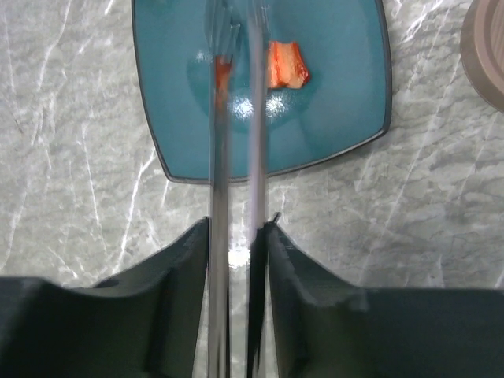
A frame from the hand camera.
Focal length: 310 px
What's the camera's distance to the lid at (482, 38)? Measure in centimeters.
Its depth is about 18.8 centimeters.
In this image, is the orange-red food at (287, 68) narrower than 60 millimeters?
Yes
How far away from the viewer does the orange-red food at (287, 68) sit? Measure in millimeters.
Estimated at 221 millimeters.
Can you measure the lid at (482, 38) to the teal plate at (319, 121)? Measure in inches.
It's about 4.3 inches.
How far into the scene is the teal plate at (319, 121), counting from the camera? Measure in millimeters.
Roughly 218 millimeters from the viewpoint.
